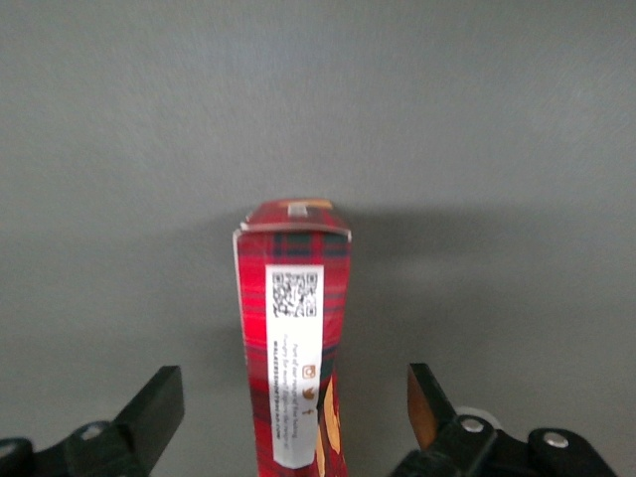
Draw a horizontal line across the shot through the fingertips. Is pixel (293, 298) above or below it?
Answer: above
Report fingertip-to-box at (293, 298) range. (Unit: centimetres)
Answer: 4.7
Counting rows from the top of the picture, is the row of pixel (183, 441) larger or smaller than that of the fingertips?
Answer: larger
